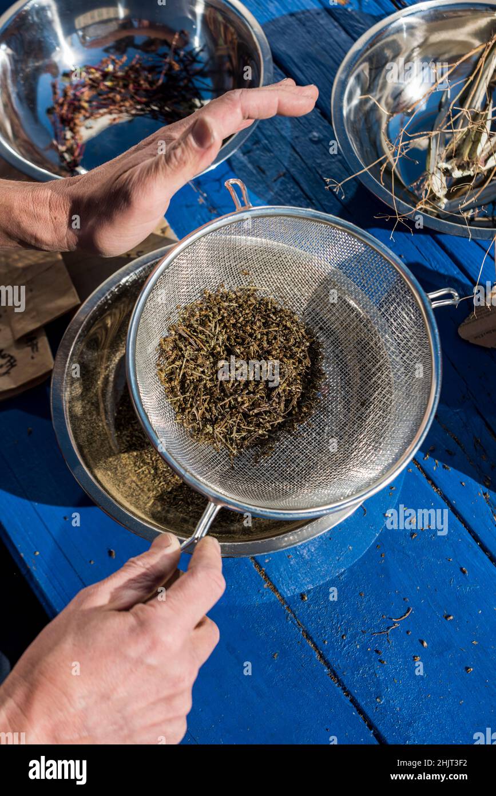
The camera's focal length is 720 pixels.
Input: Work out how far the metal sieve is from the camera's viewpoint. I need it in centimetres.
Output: 52.3 centimeters.
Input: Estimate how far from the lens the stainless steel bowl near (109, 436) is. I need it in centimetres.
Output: I'd estimate 51.6 centimeters.
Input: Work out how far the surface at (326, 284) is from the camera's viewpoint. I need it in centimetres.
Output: I'd estimate 52.7 centimeters.
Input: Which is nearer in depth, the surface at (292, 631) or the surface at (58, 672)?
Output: The surface at (58, 672).
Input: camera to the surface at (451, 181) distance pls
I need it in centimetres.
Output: Approximately 57.8 centimeters.
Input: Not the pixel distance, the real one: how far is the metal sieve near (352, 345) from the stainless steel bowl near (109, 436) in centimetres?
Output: ~18.6 centimeters
